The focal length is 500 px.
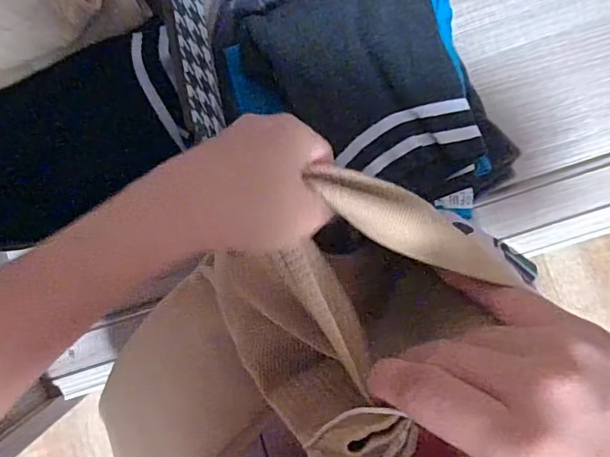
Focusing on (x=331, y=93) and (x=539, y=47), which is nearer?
(x=331, y=93)

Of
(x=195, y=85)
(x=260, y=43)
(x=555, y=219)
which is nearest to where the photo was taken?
(x=195, y=85)

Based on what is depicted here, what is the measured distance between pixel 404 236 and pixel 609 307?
0.608 meters

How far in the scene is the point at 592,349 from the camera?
0.182 m

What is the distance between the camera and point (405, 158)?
0.491m

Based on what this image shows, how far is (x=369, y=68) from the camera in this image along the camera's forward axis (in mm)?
484

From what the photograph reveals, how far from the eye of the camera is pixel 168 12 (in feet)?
1.217

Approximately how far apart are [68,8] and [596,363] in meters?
0.430

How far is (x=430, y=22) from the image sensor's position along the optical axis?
19.09 inches

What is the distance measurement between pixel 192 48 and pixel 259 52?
0.110m

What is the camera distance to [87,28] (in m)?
0.401

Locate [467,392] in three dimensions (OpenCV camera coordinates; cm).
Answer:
(5.3, 5.5, 18.1)

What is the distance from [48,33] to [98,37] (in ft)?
0.153

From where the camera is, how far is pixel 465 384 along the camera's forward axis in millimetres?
184

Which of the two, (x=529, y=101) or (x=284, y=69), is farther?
(x=529, y=101)

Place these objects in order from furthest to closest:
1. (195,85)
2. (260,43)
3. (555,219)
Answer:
(555,219)
(260,43)
(195,85)

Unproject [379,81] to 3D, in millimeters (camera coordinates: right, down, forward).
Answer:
(66, -139, 485)

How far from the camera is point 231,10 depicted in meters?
0.517

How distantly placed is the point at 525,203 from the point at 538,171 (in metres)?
0.037

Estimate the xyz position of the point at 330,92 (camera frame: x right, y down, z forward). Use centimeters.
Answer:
(2.1, -13.1, 48.6)

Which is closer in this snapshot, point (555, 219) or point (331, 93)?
point (331, 93)

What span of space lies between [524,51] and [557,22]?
0.148 feet

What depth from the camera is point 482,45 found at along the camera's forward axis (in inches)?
22.82
